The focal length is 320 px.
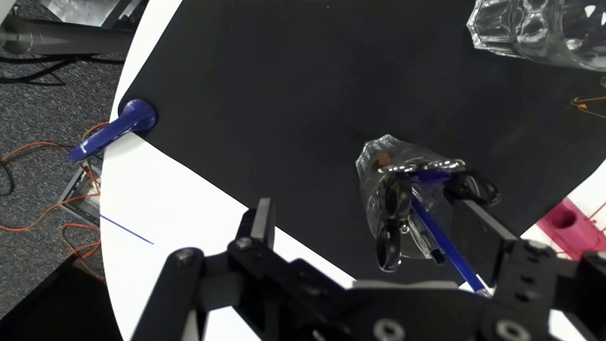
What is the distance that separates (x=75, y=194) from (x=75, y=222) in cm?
11.3

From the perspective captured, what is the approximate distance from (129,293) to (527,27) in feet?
1.54

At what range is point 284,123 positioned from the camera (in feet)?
1.06

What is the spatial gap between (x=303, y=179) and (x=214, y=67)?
0.14m

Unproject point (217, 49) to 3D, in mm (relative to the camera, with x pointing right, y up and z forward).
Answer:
(-74, 112, 300)

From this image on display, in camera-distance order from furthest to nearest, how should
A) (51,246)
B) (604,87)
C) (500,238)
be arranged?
(51,246) > (604,87) > (500,238)

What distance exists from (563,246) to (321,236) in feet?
0.92

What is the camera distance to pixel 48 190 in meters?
1.15

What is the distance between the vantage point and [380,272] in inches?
15.43

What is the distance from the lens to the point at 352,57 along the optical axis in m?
0.30

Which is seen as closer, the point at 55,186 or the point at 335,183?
the point at 335,183

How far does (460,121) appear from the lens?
1.077 feet

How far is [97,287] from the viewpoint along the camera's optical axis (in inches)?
48.12

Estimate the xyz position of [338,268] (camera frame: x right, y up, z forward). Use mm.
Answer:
(48, -118, 388)

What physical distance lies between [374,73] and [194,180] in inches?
8.37

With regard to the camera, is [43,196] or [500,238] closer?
[500,238]

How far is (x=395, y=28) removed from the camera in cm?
29.7

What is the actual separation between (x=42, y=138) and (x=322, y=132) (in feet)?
3.79

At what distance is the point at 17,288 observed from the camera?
4.223ft

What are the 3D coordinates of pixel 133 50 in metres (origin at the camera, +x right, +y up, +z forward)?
(-0.152, 0.110, 0.300)

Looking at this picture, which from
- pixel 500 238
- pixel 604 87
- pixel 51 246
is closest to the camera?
pixel 500 238

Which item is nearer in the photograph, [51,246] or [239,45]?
[239,45]

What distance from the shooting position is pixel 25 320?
3.157 ft
